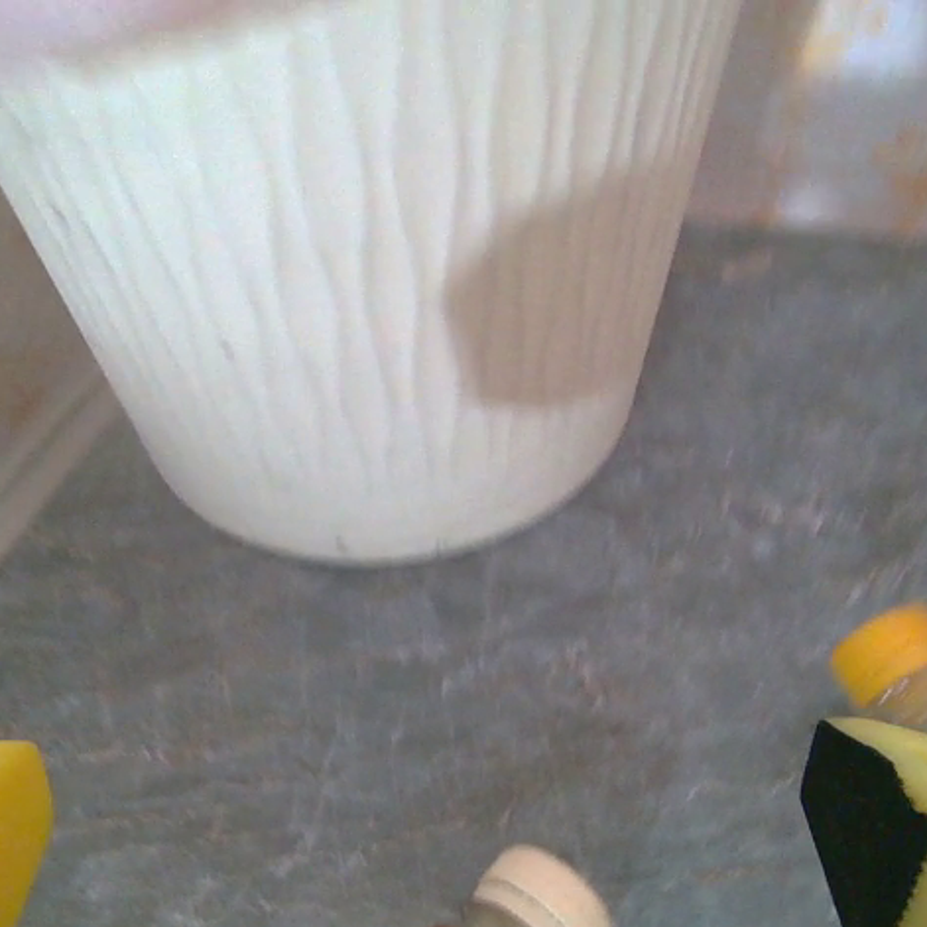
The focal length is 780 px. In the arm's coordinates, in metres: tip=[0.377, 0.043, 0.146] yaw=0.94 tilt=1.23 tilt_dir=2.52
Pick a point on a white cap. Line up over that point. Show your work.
White cap: at (544, 902)
Where the gripper would land: below the picture
Error right in the picture ~ 0.024 m
Error up in the picture ~ 0.014 m
Picture right, in the arm's axes = (cos(yaw), sin(yaw)) = (cos(0.94), sin(0.94)) = (0.590, 0.808)
Picture up, in the arm's axes = (-sin(yaw), cos(yaw)) = (-0.808, 0.590)
Move = error right * picture right + error up * picture up = 0.024 * (0.590, 0.808) + 0.014 * (-0.808, 0.590) = (0.003, 0.028) m
New position = tip + move = (0.377, 0.043) + (0.003, 0.028) = (0.380, 0.071) m
Distance to move = sqrt(0.003**2 + 0.028**2) = 0.028 m
Lined up before the move (within 0.02 m)? 0.028 >= 0.02, so no
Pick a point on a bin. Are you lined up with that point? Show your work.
Bin: at (365, 296)
Where the gripper would land: below the picture
Error right in the picture ~ -0.015 m
Error up in the picture ~ 0.124 m
Picture right, in the arm's axes = (cos(yaw), sin(yaw)) = (cos(0.94), sin(0.94)) = (0.590, 0.808)
Picture up, in the arm's axes = (-sin(yaw), cos(yaw)) = (-0.808, 0.590)
Move = error right * picture right + error up * picture up = -0.015 * (0.590, 0.808) + 0.124 * (-0.808, 0.590) = (-0.109, 0.061) m
New position = tip + move = (0.377, 0.043) + (-0.109, 0.061) = (0.268, 0.104) m
Distance to move = sqrt((-0.109)**2 + 0.061**2) = 0.125 m
Lined up (within 0.02 m)? 0.125 >= 0.02, so no
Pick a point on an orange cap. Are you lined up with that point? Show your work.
Orange cap: at (898, 654)
Where the gripper would land: below the picture
Error right in the picture ~ 0.119 m
Error up in the picture ~ 0.066 m
Picture right, in the arm's axes = (cos(yaw), sin(yaw)) = (cos(0.94), sin(0.94)) = (0.590, 0.808)
Picture up, in the arm's axes = (-sin(yaw), cos(yaw)) = (-0.808, 0.590)
Move = error right * picture right + error up * picture up = 0.119 * (0.590, 0.808) + 0.066 * (-0.808, 0.590) = (0.017, 0.135) m
New position = tip + move = (0.377, 0.043) + (0.017, 0.135) = (0.394, 0.178) m
Distance to move = sqrt(0.017**2 + 0.135**2) = 0.136 m
Lined up (within 0.02 m)? 0.136 >= 0.02, so no
